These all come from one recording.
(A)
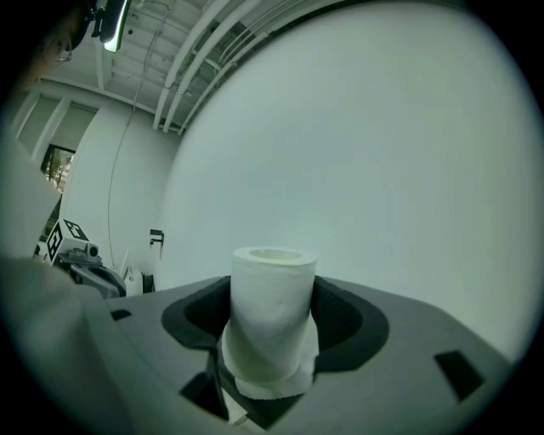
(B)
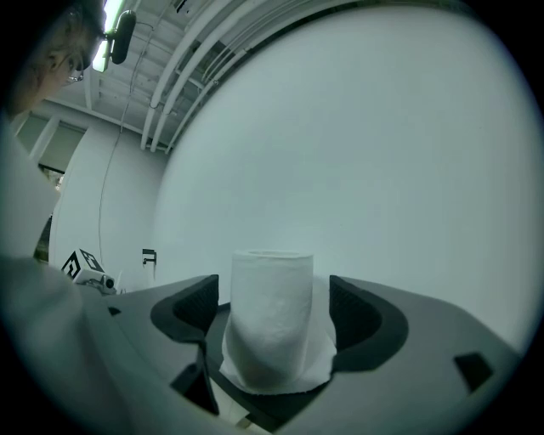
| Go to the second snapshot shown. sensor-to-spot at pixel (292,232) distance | 5.8 inches |
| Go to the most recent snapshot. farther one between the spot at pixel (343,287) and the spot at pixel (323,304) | The spot at pixel (323,304) |
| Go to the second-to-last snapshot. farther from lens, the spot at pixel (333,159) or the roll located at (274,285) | The spot at pixel (333,159) |
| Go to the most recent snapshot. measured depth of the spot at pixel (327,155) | 5.4 inches |
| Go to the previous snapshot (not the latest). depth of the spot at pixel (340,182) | 4.9 inches |
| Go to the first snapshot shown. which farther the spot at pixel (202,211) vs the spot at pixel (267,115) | The spot at pixel (202,211) |
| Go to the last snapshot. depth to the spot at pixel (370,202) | 4.0 inches |
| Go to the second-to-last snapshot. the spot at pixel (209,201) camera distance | 12.6 inches |
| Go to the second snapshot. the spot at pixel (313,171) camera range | 5.7 inches |
